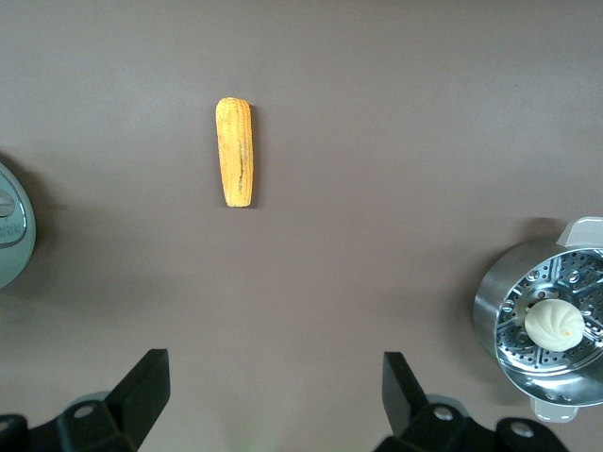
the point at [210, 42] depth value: 531 millimeters
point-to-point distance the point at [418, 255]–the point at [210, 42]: 446 millimeters
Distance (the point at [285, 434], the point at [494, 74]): 675 millimeters
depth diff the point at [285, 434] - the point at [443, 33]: 137 millimeters
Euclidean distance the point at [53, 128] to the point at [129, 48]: 176 millimeters
